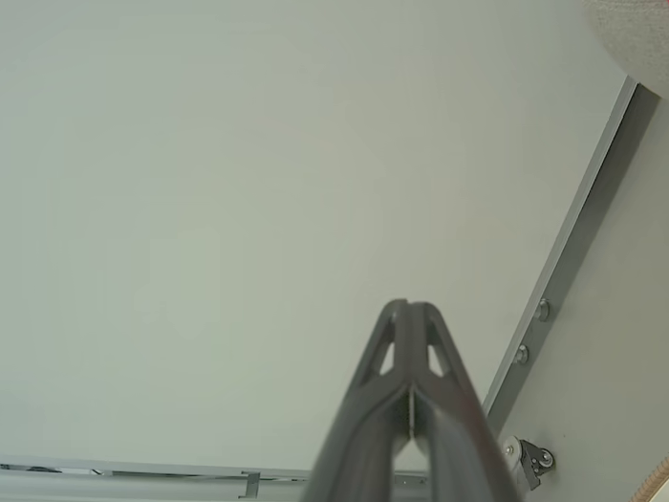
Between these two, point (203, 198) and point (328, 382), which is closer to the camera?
point (203, 198)

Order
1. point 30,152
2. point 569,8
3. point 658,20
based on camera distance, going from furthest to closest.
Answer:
1. point 30,152
2. point 569,8
3. point 658,20

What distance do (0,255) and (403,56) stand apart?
1.955 ft

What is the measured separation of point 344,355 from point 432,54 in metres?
0.478

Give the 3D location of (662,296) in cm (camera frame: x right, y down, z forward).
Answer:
(43.1, 5.9, 56.2)

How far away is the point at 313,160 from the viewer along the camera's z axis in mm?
639

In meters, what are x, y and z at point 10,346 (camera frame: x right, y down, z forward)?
(-0.482, 0.144, 0.743)

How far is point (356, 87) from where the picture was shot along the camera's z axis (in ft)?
1.970

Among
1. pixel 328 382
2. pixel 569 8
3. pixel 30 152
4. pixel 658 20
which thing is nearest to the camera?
pixel 658 20

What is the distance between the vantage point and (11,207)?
0.648 m

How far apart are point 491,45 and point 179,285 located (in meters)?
0.540

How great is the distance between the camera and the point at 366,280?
0.722 metres

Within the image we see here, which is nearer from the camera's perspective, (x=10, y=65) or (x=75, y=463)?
(x=10, y=65)

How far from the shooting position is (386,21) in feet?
1.862

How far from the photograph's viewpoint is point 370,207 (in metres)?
0.670

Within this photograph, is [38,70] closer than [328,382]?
Yes

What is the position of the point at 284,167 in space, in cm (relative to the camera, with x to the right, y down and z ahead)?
(-6.5, -11.0, 64.3)

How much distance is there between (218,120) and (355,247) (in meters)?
0.249

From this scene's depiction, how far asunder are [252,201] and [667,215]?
1.849ft

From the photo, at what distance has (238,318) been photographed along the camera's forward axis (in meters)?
0.743

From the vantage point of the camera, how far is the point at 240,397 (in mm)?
814

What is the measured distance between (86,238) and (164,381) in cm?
26.5

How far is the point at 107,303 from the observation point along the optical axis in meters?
0.718
